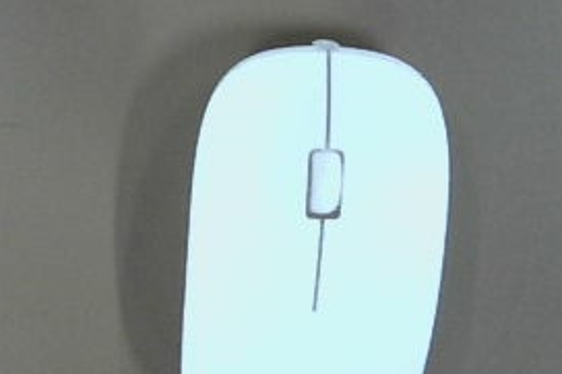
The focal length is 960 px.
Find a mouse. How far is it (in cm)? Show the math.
Location: (321, 184)
Opposite edges: (189, 240), (442, 258)
Size in the image = √((442 − 189)² + (258 − 240)²) = 254 px
True size ≈ 5.7 cm
Depth = focal length × true size / size in the image = 960 × 5.7 / 254 = 21.5 cm
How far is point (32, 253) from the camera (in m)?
0.233
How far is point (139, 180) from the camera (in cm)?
22.6
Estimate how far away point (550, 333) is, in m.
0.247
